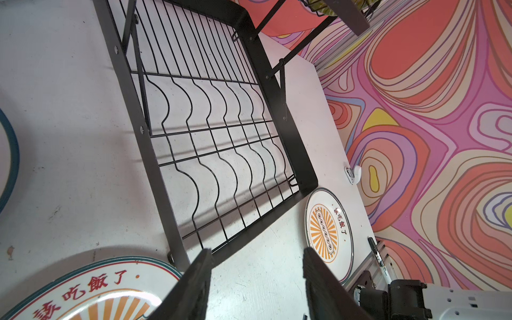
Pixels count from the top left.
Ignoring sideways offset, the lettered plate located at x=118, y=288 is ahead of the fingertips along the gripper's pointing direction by 4.6 cm.
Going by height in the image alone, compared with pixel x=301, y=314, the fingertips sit higher.
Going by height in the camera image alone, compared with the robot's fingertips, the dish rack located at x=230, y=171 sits higher.
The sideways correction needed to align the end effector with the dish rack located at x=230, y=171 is 4.3 cm to the left.
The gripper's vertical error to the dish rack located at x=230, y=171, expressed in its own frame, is 6.8 cm down.
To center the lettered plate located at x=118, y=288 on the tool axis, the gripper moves 13.9 cm to the left and 10.3 cm down.
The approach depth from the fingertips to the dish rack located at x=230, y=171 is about 19.9 cm.
